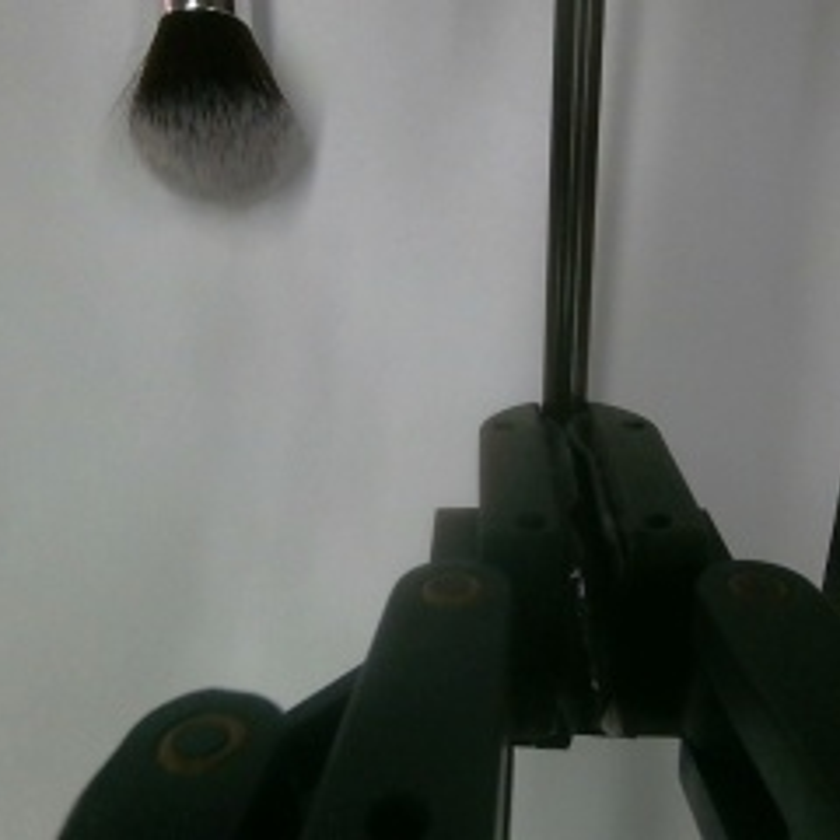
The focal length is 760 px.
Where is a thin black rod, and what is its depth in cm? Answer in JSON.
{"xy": [572, 211], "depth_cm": 11.2}
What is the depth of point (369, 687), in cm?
6.0
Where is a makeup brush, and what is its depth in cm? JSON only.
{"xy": [211, 113], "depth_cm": 15.6}
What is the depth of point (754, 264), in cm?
19.3
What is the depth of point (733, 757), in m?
0.068
